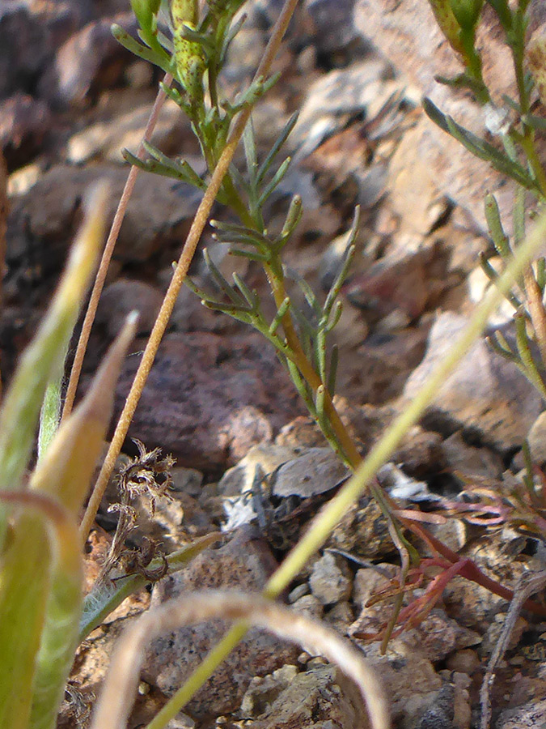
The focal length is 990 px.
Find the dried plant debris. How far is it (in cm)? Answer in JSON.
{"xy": [133, 487], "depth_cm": 15.4}
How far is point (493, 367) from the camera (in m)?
0.223
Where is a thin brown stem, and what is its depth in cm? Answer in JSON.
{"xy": [107, 258], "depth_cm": 17.2}
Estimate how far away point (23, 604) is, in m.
0.116
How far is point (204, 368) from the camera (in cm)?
23.7
